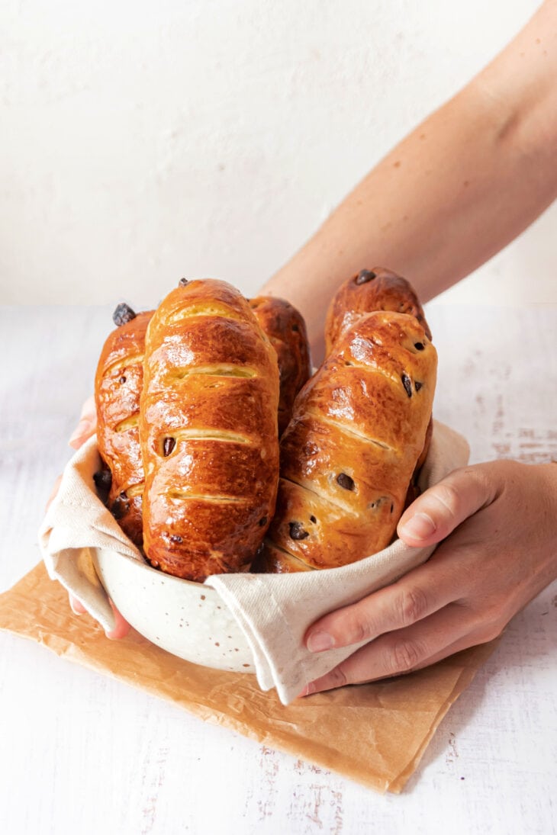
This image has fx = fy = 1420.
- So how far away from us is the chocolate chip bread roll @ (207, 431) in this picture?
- 0.681m
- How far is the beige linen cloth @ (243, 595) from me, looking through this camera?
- 0.670m
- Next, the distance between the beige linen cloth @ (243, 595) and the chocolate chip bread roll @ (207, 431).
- 0.079m
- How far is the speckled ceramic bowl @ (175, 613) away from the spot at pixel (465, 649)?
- 0.181m
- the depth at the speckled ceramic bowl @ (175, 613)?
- 0.702m
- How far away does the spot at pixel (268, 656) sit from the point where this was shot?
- 0.687m
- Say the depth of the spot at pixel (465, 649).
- 0.789m
